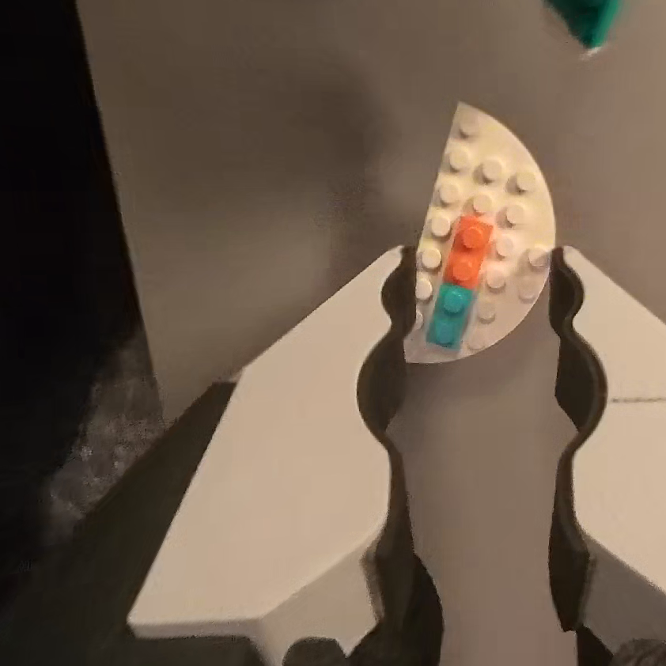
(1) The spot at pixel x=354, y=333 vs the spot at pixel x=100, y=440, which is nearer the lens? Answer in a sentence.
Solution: Of the spot at pixel x=354, y=333 and the spot at pixel x=100, y=440, the one in front from the camera's view is the spot at pixel x=354, y=333.
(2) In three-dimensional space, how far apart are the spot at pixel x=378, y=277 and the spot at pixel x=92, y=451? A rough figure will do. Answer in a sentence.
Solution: The distance of the spot at pixel x=378, y=277 from the spot at pixel x=92, y=451 is about 10 in.
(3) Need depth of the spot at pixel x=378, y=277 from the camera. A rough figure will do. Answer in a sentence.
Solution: The spot at pixel x=378, y=277 lies at roughly 5 in from the camera.
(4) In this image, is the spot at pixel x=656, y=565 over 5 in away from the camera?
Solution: No
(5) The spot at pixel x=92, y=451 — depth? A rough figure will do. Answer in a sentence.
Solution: The scene depth at the spot at pixel x=92, y=451 is 14 in.
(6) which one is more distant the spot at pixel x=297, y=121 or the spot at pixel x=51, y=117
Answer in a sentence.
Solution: Between the spot at pixel x=51, y=117 and the spot at pixel x=297, y=121, the one that lies farther from the camera is the spot at pixel x=51, y=117.
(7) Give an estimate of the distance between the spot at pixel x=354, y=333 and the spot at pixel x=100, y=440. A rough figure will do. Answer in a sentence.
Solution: The spot at pixel x=354, y=333 and the spot at pixel x=100, y=440 are 10 in apart.
